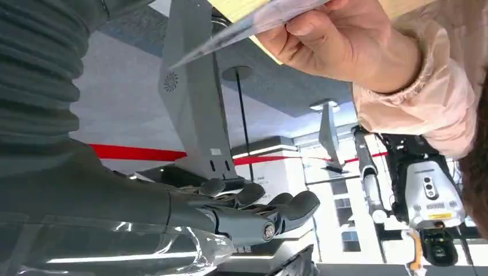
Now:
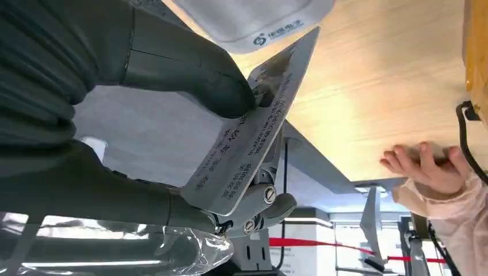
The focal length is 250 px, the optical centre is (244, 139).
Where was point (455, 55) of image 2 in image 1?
out of view
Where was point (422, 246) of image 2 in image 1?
[365, 136]
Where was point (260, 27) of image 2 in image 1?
out of view
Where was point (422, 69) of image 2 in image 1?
out of view
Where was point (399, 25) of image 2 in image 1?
out of view
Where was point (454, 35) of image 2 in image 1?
out of view
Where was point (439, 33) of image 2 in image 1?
out of view
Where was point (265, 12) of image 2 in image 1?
out of view
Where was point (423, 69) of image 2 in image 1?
out of view
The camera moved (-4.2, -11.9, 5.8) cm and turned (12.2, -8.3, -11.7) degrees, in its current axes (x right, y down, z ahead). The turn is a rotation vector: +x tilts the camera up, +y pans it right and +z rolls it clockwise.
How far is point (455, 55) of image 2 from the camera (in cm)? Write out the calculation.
In image 1: out of view, so can't triangulate
Depth ≈ 21.3 cm
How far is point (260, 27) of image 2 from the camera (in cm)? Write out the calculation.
In image 1: out of view, so can't triangulate
Depth ≈ 16.1 cm
